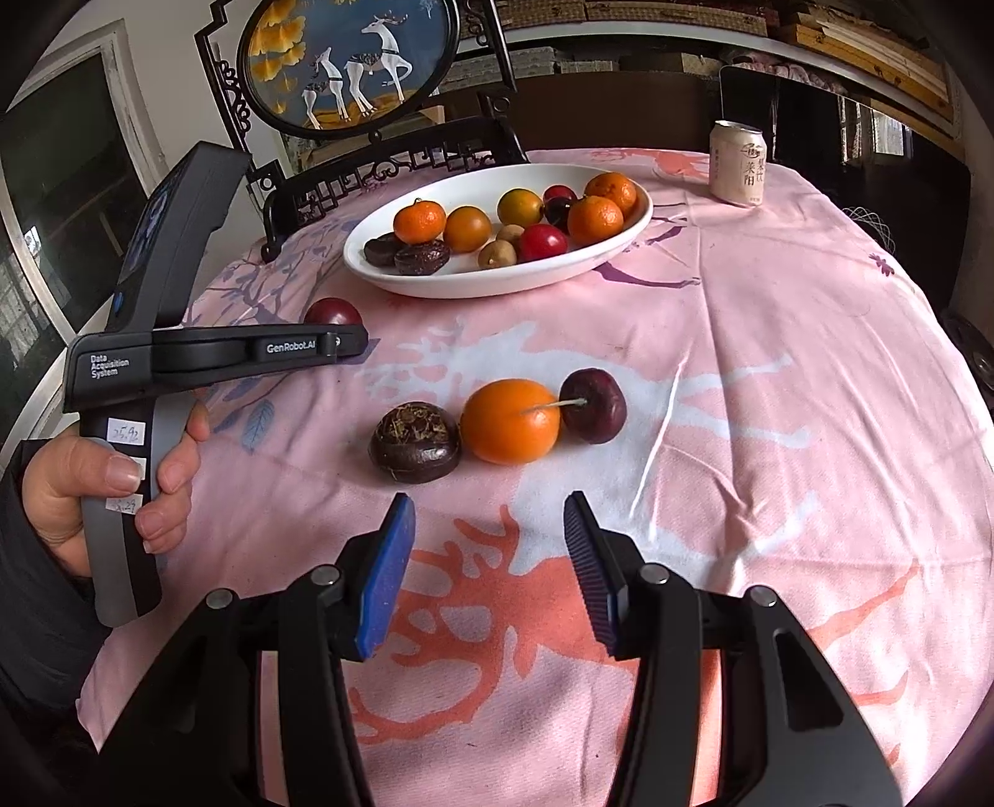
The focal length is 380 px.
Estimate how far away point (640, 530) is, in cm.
12.9
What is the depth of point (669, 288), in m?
0.220
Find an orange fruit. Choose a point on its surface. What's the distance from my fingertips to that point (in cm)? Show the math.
Where the fingertips would meet: pixel (495, 510), depth: about 12.9 cm
Orange fruit: pixel (502, 427), depth: about 14.5 cm
Forward = object depth - fingertip depth = 14.5 - 12.9 = 1.6 cm
Right of the fingertips: about 0.3 cm
Down from the fingertips: about -2.8 cm
Total distance = sqrt(forward^2 + right^2 + down^2) = sqrt(1.6^2 + 0.3^2 + (-2.8)^2) = 3.2 cm
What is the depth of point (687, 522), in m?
0.126
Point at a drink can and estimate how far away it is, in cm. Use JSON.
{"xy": [737, 146], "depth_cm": 25.7}
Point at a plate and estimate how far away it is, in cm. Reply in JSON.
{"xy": [481, 189], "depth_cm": 36.7}
